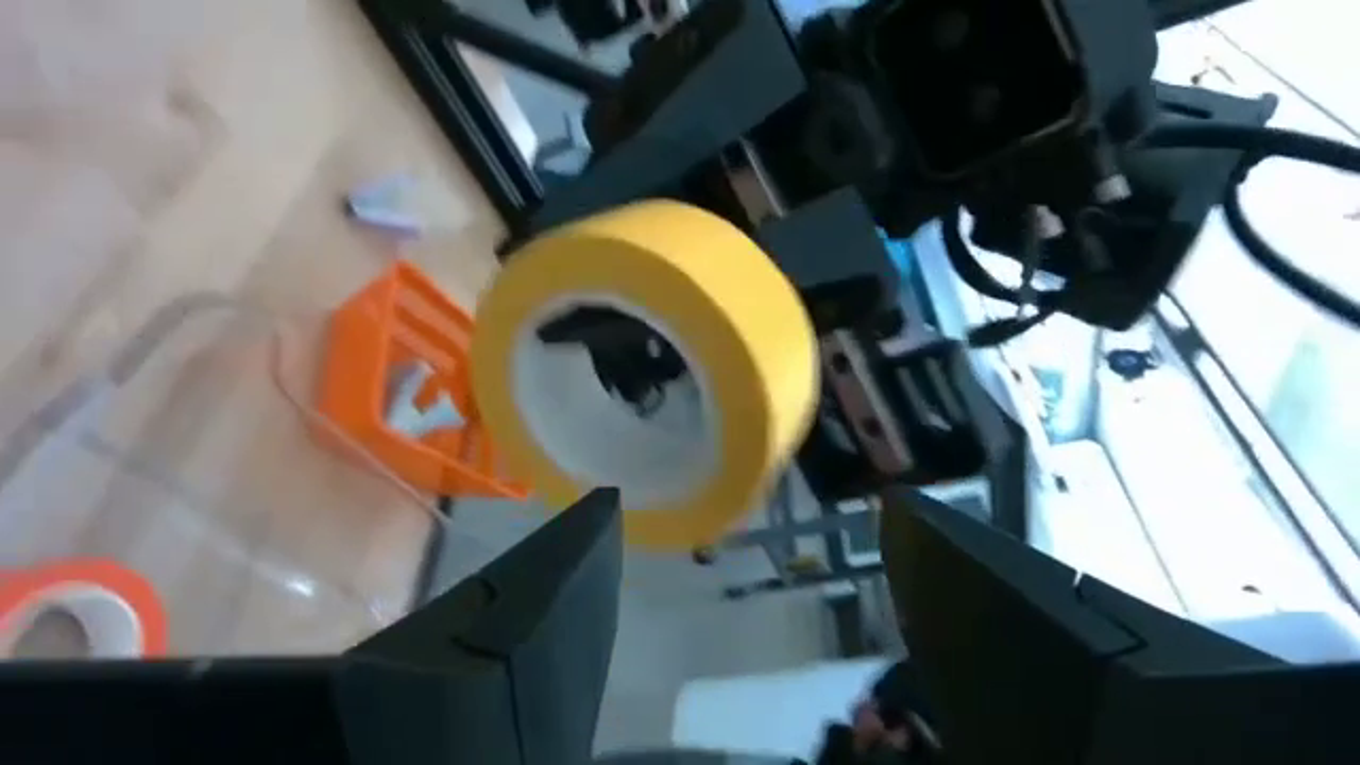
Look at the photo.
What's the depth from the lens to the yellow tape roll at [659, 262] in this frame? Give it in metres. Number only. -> 0.116
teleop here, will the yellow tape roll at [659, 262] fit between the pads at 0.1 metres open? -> yes
